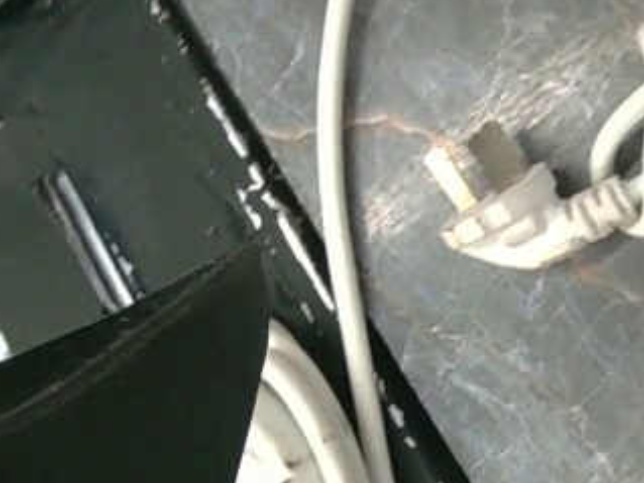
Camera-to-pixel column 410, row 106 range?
26 cm
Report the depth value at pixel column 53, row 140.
32 cm
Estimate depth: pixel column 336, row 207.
27 cm
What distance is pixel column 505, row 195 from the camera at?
22 cm
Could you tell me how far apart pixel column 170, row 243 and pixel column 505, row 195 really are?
13 cm
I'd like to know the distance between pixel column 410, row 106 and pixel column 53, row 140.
13 cm
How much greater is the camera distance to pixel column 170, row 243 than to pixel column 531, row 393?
6 cm
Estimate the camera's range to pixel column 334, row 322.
27 cm
